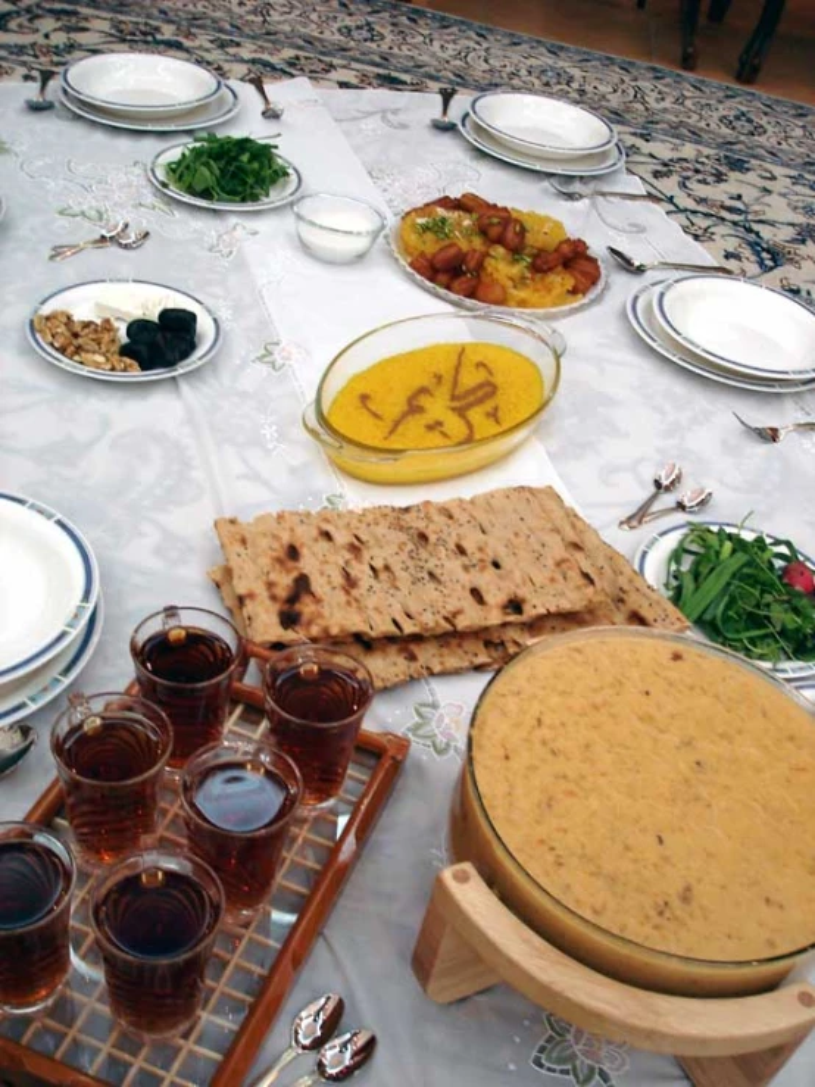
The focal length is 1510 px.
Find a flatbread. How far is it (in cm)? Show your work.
Position in the image: (408, 567)
Edge pixels: (234, 578), (584, 558)
Size in the image = sqrt((584 - 234)^2 + (578 - 558)^2) = 351 px
True size: about 29.7 cm
Distance = focal length * true size / size in the image = 1510 * 29.7 / 351 = 127.8 cm
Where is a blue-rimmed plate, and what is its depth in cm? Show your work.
Position in the image: (122, 312)
Edge pixels: (30, 318), (219, 330)
Size in the image = sqrt((219 - 30)^2 + (330 - 318)^2) = 189 px
True size: about 19.6 cm
Distance = focal length * true size / size in the image = 1510 * 19.6 / 189 = 156.6 cm
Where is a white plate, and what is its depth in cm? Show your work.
Position in the image: (484, 306)
Edge pixels: (399, 265), (596, 300)
Size in the image = sqrt((596 - 399)^2 + (300 - 265)^2) = 200 px
True size: about 22.8 cm
Distance = focal length * true size / size in the image = 1510 * 22.8 / 200 = 172.1 cm
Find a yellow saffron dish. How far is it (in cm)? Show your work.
Position in the image: (439, 396)
Edge pixels: (328, 415), (542, 380)
Size in the image = sqrt((542 - 328)^2 + (415 - 380)^2) = 217 px
True size: about 21.7 cm
Distance = focal length * true size / size in the image = 1510 * 21.7 / 217 = 151.0 cm
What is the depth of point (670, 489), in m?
1.488
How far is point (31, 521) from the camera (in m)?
1.265
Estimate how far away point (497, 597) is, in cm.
126.7
